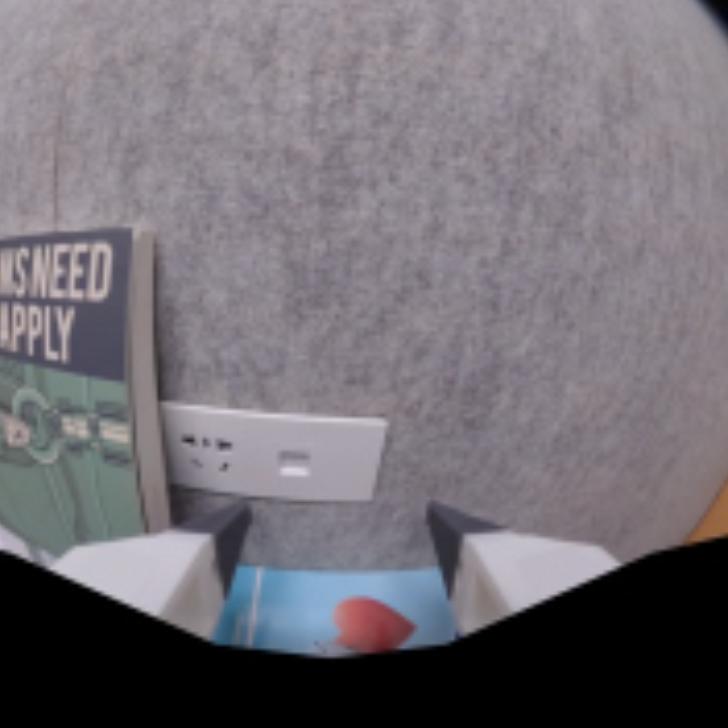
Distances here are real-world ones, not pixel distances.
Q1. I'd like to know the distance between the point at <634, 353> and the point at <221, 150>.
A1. roughly 0.212 m

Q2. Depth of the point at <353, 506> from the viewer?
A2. I'd say 0.173 m.

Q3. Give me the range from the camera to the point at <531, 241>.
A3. 0.123 m from the camera.

